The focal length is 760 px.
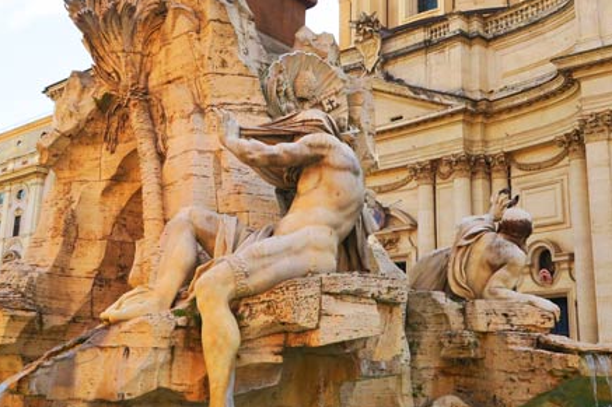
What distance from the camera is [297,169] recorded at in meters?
5.16

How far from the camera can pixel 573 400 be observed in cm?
650

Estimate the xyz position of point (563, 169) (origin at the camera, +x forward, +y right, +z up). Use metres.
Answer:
(22.66, 7.49, 0.99)

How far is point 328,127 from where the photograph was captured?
17.1 feet

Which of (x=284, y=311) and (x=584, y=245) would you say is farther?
(x=584, y=245)

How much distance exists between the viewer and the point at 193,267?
5.22 metres

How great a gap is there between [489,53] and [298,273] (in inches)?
916

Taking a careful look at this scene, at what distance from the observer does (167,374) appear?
459 centimetres

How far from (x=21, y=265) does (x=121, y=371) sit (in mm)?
3143

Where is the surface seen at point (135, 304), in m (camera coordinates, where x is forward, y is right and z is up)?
(4.97, -1.13, -0.66)

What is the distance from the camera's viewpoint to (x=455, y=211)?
80.7 feet

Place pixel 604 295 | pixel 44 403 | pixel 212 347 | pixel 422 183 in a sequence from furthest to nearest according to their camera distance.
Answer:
pixel 422 183 → pixel 604 295 → pixel 44 403 → pixel 212 347

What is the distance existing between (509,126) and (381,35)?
671cm

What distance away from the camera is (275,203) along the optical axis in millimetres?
6170

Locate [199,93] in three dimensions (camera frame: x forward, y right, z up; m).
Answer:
(6.44, -0.91, 0.95)

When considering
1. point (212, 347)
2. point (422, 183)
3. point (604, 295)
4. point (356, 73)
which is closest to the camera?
point (212, 347)

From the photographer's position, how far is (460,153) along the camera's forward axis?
2465 cm

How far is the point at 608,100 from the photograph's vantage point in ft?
68.7

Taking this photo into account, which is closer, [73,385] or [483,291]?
[73,385]

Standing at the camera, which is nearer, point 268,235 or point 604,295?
point 268,235

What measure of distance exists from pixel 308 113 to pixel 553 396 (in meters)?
3.18

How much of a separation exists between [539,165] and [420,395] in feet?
59.3

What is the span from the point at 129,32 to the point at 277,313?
11.8 feet
